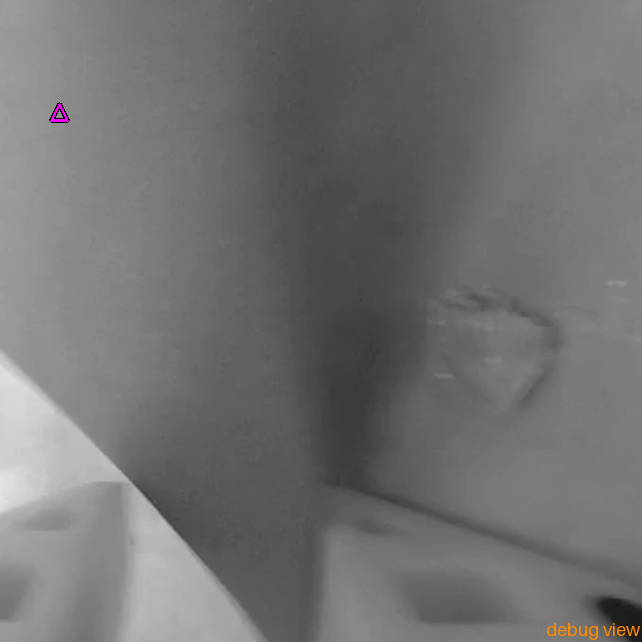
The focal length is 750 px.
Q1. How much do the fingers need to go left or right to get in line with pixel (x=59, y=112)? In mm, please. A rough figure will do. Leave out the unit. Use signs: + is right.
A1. -25

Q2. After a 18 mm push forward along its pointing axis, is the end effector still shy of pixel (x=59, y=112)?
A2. yep

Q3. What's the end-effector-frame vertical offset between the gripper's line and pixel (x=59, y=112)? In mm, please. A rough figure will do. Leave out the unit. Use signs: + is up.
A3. 40

